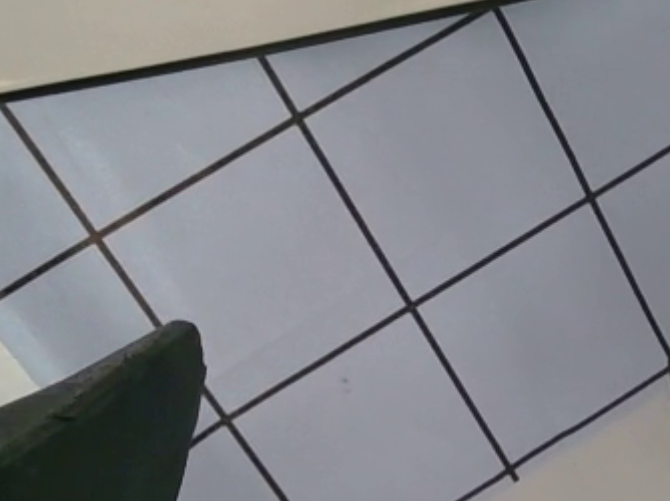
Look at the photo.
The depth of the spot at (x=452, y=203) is 11.6in.
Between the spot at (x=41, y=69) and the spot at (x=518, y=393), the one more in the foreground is the spot at (x=41, y=69).
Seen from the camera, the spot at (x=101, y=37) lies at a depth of 10.3in.
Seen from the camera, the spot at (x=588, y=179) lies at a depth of 11.7in.
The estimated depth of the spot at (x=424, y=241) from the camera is 11.7in.
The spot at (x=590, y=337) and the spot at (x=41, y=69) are 8.8in apart.
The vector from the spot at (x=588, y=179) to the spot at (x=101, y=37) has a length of 7.1in.
